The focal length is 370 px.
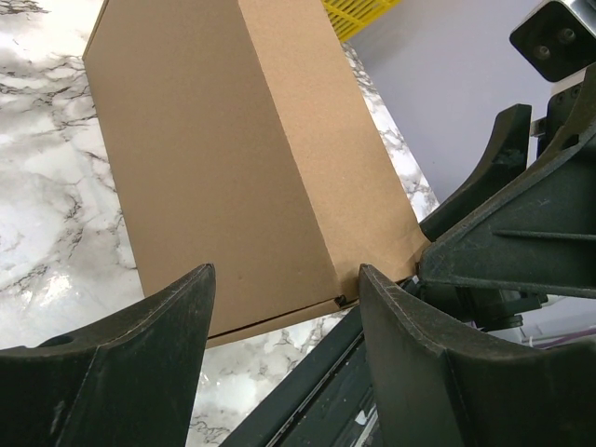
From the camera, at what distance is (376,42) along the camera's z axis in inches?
29.07

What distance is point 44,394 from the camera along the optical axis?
0.053 meters

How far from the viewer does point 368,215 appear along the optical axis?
166 millimetres

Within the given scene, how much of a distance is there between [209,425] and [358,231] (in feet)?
0.679

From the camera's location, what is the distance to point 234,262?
18.7 centimetres

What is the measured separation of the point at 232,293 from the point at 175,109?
0.113 meters

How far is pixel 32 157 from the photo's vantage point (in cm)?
25.6

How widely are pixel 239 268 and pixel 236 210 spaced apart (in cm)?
2.9

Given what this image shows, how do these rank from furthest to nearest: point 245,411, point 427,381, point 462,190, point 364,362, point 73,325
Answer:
point 364,362
point 245,411
point 73,325
point 462,190
point 427,381

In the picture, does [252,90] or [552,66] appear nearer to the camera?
[252,90]

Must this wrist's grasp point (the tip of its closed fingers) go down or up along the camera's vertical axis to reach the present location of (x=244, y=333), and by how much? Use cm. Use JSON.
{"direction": "down", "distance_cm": 3.5}

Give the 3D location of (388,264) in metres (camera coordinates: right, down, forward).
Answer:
(0.039, 0.016, 0.161)

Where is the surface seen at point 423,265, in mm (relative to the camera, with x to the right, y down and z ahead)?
(53, 16, 157)

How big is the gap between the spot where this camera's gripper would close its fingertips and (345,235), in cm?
3.0

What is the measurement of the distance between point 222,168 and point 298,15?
93 millimetres

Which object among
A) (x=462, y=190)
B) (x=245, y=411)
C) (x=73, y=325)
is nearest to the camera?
(x=462, y=190)

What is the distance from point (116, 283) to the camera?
0.264m

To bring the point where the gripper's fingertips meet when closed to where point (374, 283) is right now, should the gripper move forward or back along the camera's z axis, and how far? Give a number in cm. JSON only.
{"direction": "back", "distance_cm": 2.9}

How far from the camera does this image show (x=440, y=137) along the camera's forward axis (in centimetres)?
72.5

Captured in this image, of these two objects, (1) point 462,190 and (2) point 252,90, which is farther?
(1) point 462,190

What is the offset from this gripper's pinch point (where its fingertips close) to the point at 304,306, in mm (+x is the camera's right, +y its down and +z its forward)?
(8, 15, 6)

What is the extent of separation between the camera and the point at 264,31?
0.173m

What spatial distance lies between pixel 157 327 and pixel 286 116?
0.346ft

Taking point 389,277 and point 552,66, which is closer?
point 389,277

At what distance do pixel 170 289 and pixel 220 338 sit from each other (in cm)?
9.5

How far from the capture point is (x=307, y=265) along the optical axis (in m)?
0.152

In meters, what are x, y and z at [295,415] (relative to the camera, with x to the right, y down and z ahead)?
(-0.004, 0.171, 0.330)
